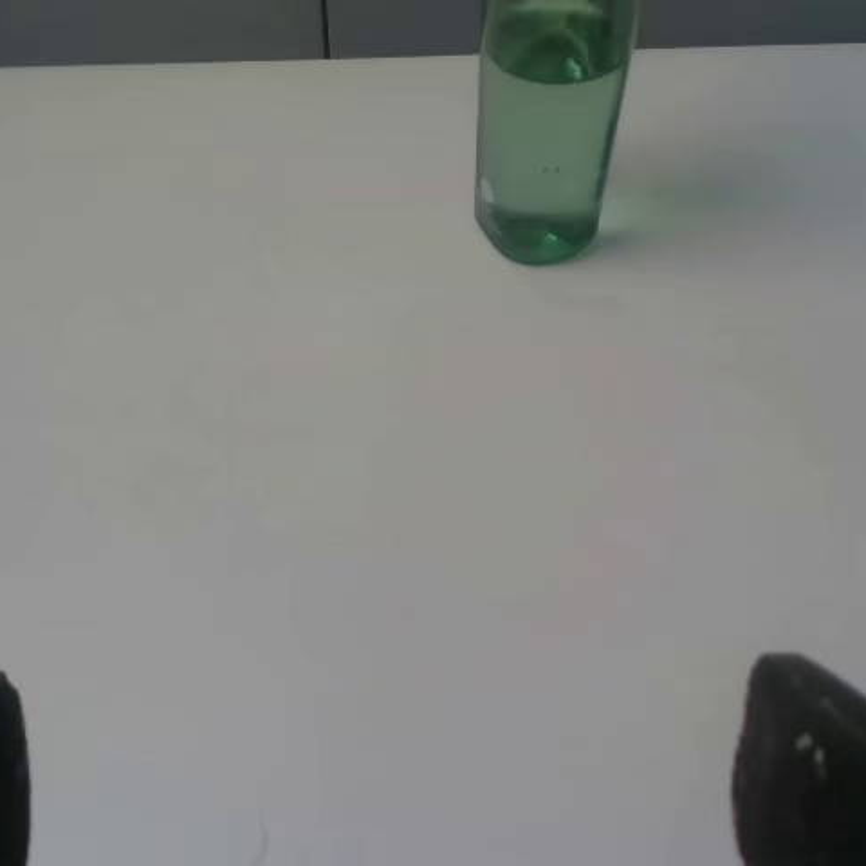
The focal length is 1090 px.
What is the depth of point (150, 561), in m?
0.45
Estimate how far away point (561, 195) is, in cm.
51.6
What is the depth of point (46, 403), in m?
0.50
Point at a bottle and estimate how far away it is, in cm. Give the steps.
Pixel: (551, 130)
Endpoints: (476, 124), (613, 135)
Span in the image = sqrt((613 - 476)**2 + (135 - 124)**2) = 137 px
Physical span ~ 6.2 cm
Distance = focal length * physical span / span in the image = 1090 * 6.2 / 137 = 49.3 cm
